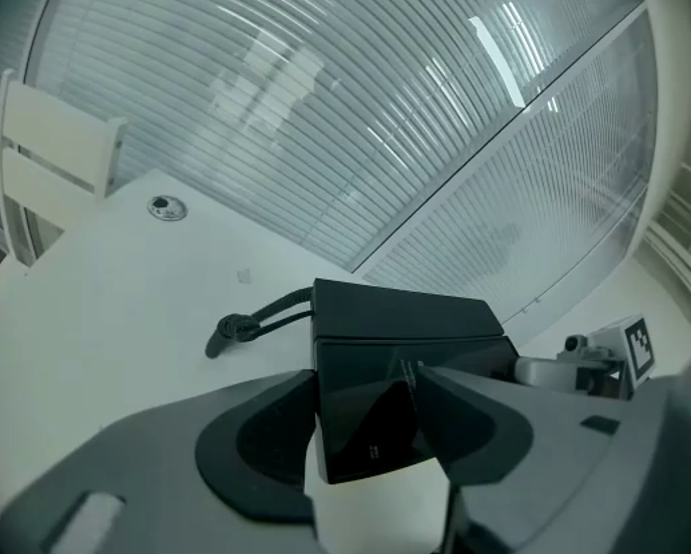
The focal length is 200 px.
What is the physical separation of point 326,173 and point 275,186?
114 mm

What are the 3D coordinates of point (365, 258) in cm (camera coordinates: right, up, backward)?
(5.4, 4.9, -54.2)

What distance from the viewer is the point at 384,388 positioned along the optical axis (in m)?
0.091

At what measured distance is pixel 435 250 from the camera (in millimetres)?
592

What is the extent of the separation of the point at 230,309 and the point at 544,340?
2.215 m

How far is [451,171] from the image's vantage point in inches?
16.11

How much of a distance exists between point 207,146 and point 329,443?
1.614ft

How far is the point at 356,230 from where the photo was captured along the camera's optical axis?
1.694 ft

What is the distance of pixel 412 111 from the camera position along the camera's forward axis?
327 millimetres

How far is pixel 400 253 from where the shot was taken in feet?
1.920

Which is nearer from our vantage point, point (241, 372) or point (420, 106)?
point (241, 372)

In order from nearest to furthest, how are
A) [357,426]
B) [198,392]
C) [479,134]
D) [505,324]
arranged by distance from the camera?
1. [357,426]
2. [198,392]
3. [479,134]
4. [505,324]

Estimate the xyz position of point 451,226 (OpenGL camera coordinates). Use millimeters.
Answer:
(309, 148, -536)

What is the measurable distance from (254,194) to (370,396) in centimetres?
45.3

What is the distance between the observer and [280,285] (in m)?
0.350

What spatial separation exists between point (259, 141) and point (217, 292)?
0.296m

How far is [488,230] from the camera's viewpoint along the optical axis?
0.557 meters

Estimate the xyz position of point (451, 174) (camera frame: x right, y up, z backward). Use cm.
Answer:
(24.7, 24.3, -40.8)

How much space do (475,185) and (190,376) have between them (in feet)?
2.209

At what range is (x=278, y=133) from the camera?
1.090 ft

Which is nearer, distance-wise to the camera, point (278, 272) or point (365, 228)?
point (278, 272)

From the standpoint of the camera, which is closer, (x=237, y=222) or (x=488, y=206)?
(x=237, y=222)

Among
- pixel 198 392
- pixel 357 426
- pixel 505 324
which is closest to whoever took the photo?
pixel 357 426
